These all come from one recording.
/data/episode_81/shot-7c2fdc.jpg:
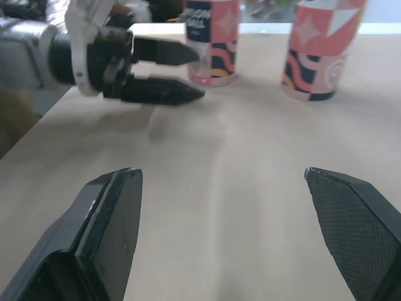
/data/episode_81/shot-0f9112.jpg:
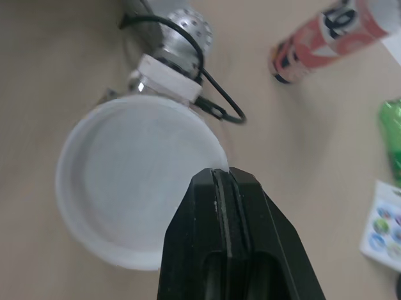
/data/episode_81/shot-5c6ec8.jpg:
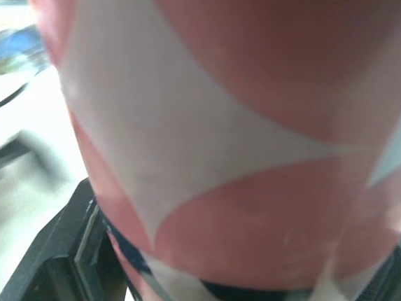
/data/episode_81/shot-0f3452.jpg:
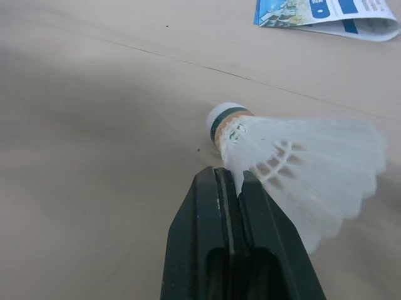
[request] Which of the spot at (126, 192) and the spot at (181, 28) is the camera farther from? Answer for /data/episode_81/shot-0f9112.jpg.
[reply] The spot at (181, 28) lies farther out.
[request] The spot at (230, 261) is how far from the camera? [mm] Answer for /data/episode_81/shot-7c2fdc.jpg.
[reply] About 131 millimetres.
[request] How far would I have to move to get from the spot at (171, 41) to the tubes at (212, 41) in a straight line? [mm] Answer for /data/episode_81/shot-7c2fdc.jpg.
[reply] Looks like 46 millimetres.
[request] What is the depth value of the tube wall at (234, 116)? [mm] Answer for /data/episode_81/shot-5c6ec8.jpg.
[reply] I'd estimate 43 millimetres.
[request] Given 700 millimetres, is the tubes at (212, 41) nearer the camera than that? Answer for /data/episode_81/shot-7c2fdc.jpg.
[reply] yes
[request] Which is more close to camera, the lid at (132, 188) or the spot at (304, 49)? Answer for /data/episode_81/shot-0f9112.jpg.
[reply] Going with the lid at (132, 188).
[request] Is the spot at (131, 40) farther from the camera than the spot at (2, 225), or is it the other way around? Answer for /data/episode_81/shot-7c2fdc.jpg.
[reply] The spot at (131, 40), it's more distant.
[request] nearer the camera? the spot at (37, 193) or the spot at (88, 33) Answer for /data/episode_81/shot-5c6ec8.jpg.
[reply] Looks like the spot at (88, 33).
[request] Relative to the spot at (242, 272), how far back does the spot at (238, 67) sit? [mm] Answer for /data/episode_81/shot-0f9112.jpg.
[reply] Just about 286 millimetres.
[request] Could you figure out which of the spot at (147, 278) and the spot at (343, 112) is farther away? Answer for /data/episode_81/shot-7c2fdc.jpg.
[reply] That's the spot at (343, 112).
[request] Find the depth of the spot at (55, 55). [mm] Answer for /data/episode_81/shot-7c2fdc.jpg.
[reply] Looks like 220 millimetres.
